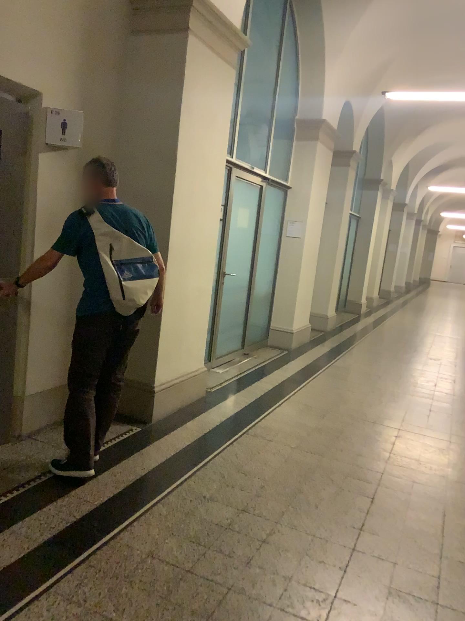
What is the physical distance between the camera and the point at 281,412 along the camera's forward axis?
14.4ft

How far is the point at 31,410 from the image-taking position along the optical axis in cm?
344

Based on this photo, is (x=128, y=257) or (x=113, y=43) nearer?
(x=128, y=257)

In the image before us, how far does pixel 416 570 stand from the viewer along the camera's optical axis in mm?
2422

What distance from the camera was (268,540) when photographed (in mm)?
2510

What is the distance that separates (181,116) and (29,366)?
6.73 feet

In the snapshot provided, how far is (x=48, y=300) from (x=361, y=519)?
7.71 ft

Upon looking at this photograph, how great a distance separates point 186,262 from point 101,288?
127 cm

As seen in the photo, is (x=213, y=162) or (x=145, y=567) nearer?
(x=145, y=567)

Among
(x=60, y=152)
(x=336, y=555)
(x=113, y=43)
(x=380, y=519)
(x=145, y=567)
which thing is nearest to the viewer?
(x=145, y=567)

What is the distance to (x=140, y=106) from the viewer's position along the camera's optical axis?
3.74 metres

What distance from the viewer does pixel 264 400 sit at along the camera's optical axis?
4.66 metres

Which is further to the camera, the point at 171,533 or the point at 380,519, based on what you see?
the point at 380,519

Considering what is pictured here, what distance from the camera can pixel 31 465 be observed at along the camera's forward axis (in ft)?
9.75

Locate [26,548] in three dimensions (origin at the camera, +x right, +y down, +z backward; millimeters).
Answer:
(-895, 1066, -2248)

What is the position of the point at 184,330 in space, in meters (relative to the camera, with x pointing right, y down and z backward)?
(-0.39, 0.22, -4.24)

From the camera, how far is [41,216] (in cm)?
324

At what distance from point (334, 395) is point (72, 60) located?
358 cm

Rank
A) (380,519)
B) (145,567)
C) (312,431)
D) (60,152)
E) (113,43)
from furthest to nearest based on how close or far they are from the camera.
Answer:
1. (312,431)
2. (113,43)
3. (60,152)
4. (380,519)
5. (145,567)

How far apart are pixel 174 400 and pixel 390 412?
6.38 feet

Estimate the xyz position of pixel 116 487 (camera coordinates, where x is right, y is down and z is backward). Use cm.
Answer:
(-63, 101, -282)

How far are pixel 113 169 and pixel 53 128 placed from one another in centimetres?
70

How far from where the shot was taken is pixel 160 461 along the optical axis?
127 inches
